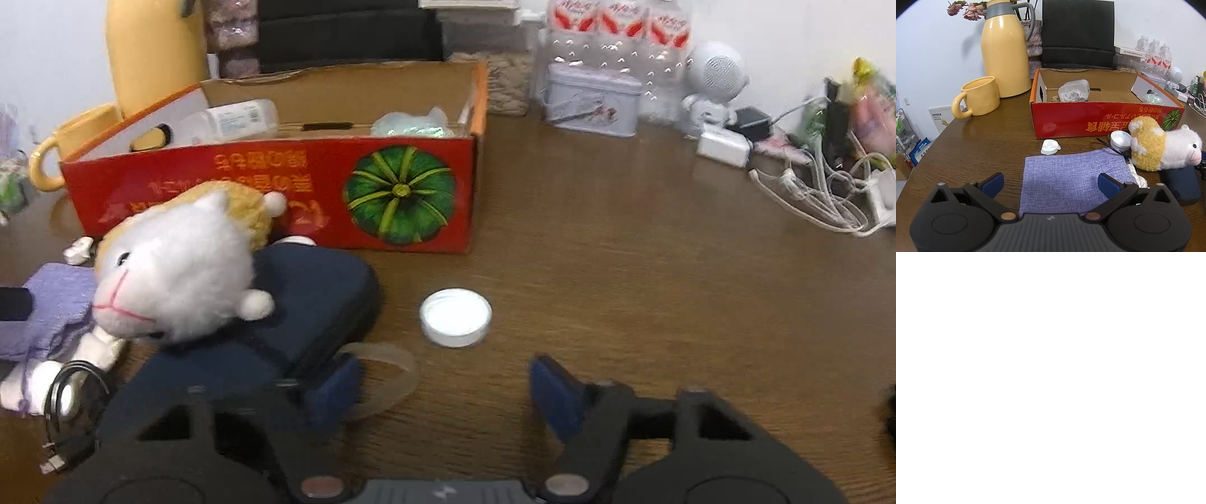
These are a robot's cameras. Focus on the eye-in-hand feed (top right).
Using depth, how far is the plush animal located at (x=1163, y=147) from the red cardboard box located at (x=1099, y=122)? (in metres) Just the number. 0.112
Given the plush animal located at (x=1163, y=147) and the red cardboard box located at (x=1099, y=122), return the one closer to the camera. plush animal
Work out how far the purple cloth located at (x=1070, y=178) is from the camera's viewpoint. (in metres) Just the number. 0.185
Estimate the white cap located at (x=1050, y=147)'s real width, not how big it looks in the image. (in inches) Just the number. 1.2
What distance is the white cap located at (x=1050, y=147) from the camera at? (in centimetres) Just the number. 22.4
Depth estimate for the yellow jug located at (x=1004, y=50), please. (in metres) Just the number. 0.316
